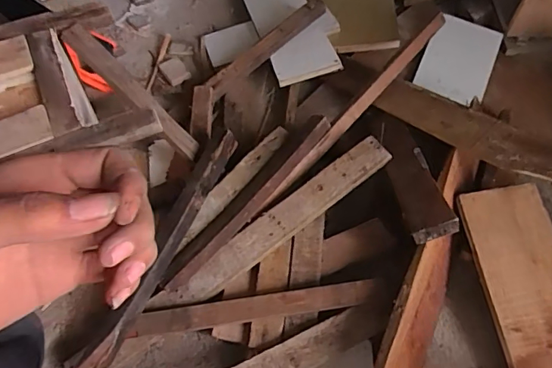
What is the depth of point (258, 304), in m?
0.64
